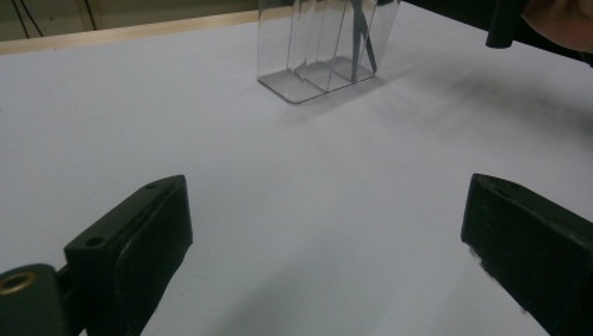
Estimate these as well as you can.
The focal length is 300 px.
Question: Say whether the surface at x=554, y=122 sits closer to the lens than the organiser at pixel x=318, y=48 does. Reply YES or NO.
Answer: NO

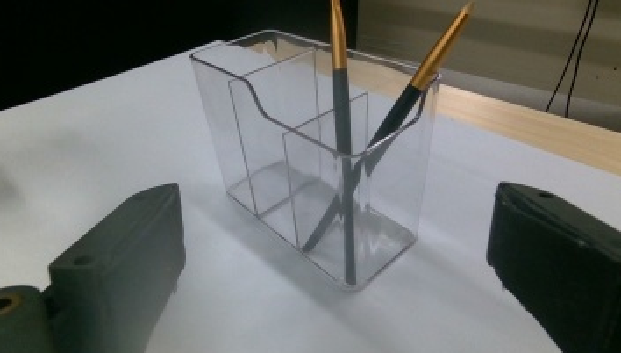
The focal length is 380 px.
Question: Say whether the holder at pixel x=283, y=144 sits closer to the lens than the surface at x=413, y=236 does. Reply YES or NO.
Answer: YES

